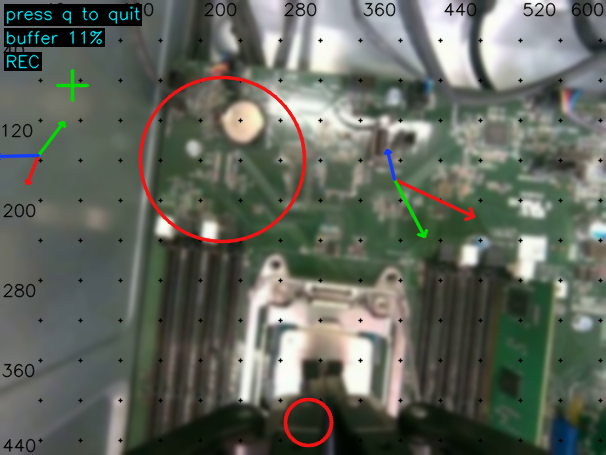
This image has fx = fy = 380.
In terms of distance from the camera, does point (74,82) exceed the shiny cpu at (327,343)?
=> no
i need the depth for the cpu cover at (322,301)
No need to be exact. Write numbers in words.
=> one hundred seventy-four millimetres
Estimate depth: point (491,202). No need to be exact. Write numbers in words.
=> one hundred eighty millimetres
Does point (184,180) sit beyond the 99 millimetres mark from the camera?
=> yes
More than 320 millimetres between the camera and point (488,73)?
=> no
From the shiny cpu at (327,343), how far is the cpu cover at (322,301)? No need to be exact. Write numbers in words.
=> nineteen millimetres
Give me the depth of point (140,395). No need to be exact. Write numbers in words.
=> one hundred eighty millimetres
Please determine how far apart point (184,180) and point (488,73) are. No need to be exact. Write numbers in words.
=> one hundred sixty-six millimetres
